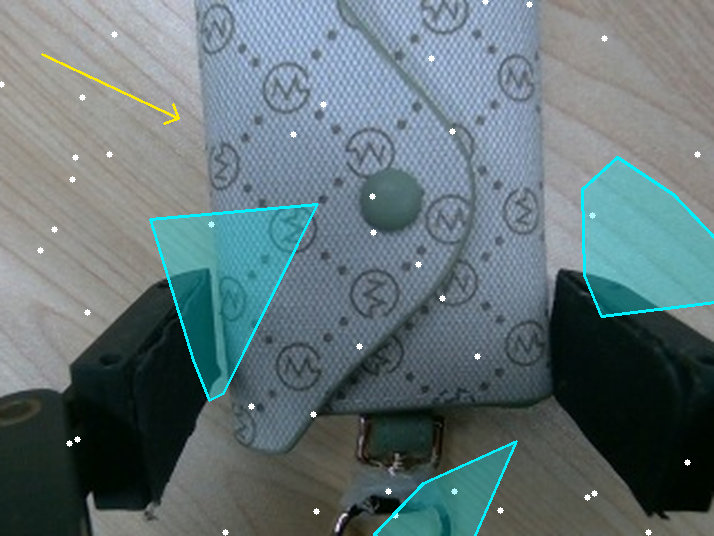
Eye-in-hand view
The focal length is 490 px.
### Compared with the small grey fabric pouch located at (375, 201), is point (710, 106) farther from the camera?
yep

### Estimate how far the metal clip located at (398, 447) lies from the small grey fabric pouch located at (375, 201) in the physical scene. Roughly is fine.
2 inches

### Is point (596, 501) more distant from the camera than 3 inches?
yep

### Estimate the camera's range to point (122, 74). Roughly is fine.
4 inches

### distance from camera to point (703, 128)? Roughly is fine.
4 inches

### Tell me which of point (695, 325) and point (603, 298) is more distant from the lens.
point (695, 325)

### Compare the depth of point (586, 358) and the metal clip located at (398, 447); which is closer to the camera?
point (586, 358)

